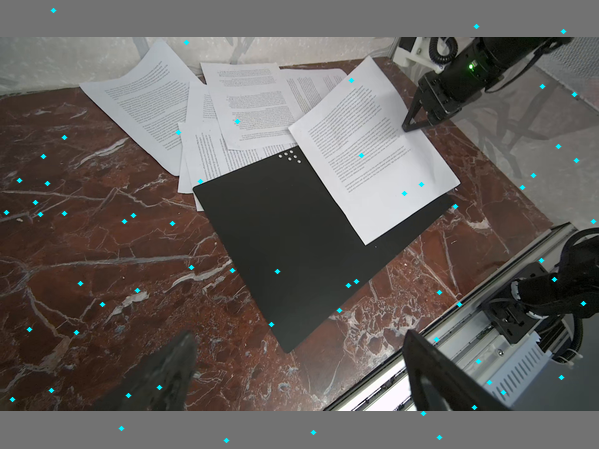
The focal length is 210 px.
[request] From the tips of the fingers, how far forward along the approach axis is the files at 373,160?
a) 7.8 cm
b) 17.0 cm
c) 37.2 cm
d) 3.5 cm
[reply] c
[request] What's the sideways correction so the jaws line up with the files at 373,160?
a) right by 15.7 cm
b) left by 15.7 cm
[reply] a
